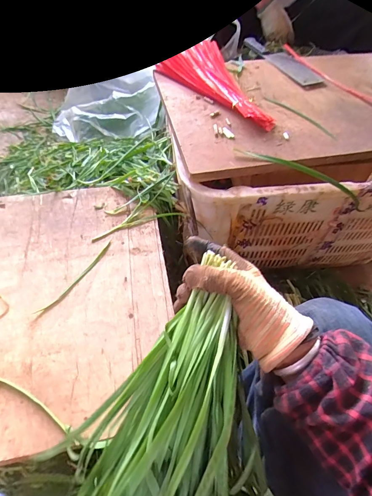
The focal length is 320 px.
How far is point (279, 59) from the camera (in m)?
0.79
